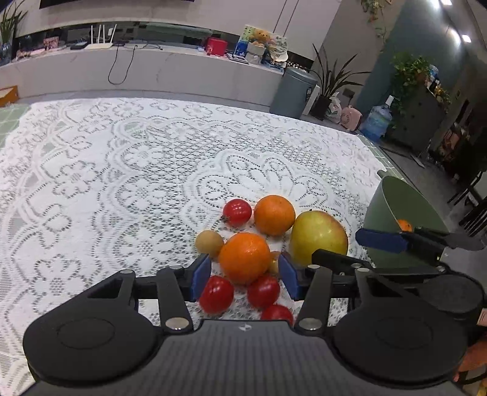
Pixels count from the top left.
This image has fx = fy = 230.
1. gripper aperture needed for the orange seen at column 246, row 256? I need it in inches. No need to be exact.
About 2 inches.
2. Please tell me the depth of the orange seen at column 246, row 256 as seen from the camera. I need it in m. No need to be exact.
About 0.19 metres.
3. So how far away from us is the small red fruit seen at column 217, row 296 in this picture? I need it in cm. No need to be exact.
About 17 centimetres.
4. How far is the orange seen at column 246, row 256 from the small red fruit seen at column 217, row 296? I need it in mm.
About 41 millimetres.
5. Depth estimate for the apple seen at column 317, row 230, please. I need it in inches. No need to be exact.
About 9 inches.
